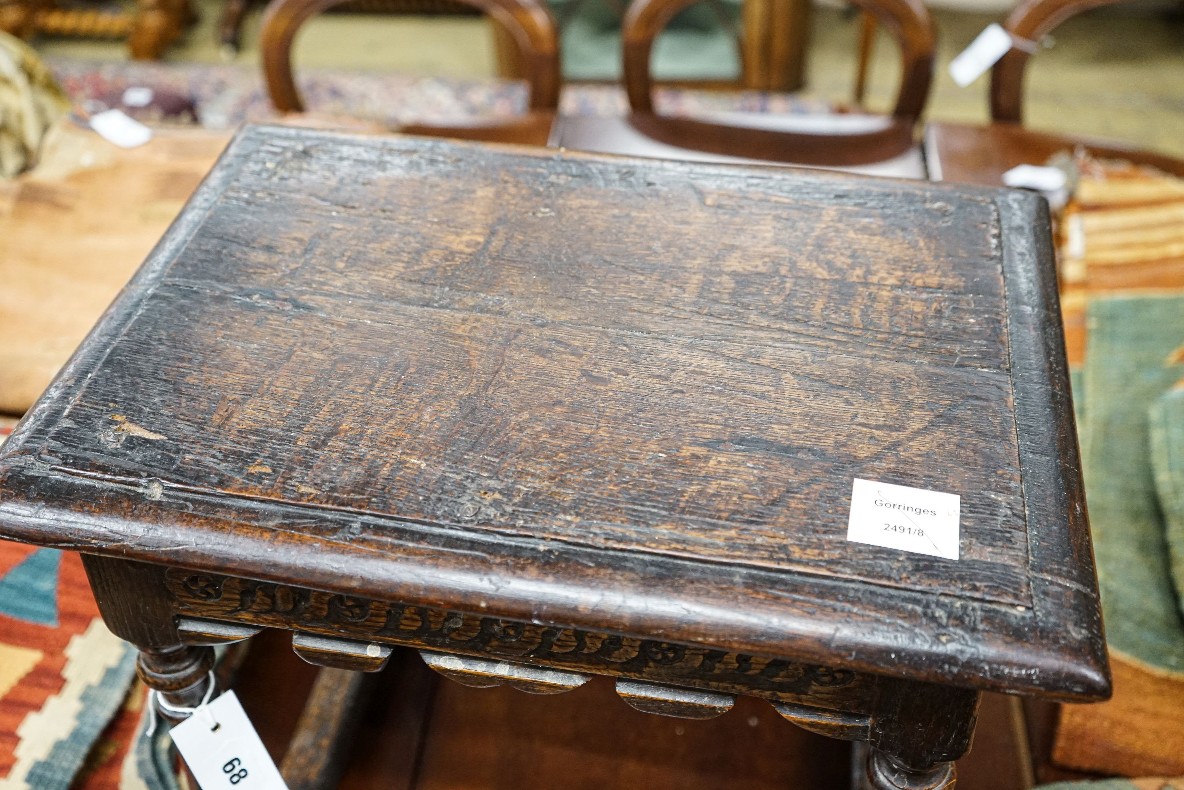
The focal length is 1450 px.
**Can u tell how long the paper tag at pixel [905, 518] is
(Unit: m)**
roughly 0.050 meters

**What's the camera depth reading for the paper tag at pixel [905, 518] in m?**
roughly 0.664 meters

